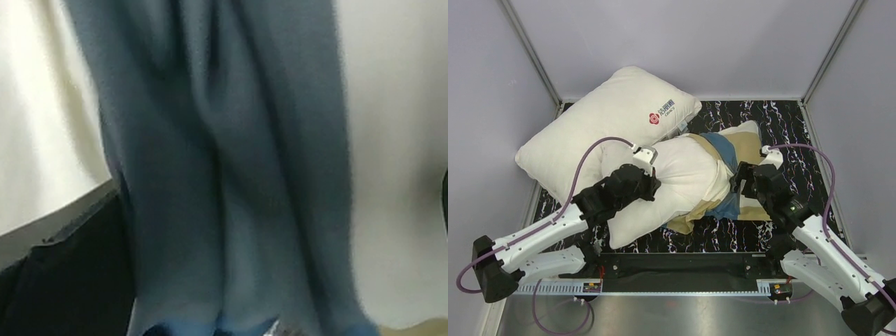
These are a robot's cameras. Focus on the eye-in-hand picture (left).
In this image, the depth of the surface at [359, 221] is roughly 6.1 inches.
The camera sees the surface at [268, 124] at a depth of 5.7 inches.
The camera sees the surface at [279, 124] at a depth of 5.7 inches.
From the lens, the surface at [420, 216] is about 6.0 inches away.
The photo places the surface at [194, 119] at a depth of 5.6 inches.
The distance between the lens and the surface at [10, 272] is 3.4 inches.
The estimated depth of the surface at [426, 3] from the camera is 5.0 inches.
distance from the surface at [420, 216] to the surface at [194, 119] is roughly 2.8 inches
